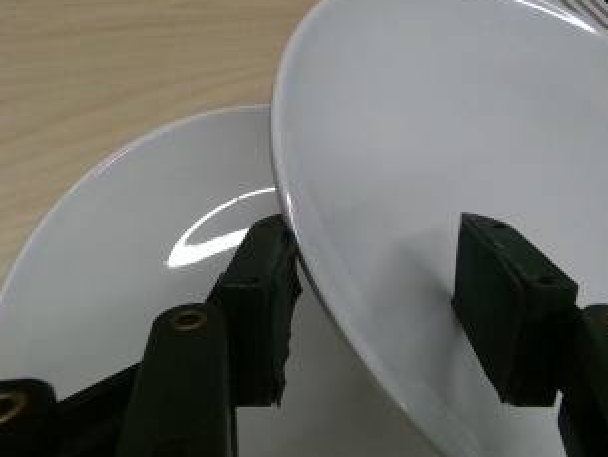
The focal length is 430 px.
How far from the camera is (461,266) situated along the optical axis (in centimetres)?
9.1

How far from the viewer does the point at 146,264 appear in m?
0.162

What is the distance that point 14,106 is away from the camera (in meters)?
0.198

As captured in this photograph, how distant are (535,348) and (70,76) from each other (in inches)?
8.86

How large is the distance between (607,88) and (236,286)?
181 mm

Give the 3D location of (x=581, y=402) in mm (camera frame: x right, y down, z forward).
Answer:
(42, 26, 61)

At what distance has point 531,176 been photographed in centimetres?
13.7

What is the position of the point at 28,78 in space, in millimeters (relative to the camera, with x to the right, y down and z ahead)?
(-124, -68, 207)

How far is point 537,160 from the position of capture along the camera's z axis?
143 mm

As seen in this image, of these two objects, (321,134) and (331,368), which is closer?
(321,134)

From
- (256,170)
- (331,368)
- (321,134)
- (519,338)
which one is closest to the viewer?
(519,338)

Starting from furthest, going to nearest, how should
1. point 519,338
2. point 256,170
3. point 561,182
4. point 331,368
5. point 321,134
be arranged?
point 256,170
point 331,368
point 561,182
point 321,134
point 519,338

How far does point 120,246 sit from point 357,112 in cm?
9.8

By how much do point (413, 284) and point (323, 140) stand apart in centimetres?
4.0

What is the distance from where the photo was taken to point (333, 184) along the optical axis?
0.325 ft

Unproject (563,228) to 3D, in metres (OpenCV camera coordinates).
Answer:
(0.082, 0.000, 0.130)

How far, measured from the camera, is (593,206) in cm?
14.2

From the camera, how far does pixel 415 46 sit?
0.146 meters

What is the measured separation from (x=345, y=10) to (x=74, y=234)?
4.49 inches

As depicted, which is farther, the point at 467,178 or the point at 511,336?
the point at 467,178

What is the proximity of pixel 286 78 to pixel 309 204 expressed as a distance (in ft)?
0.098

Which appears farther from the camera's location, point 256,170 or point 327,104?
point 256,170

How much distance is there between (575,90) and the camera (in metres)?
0.164
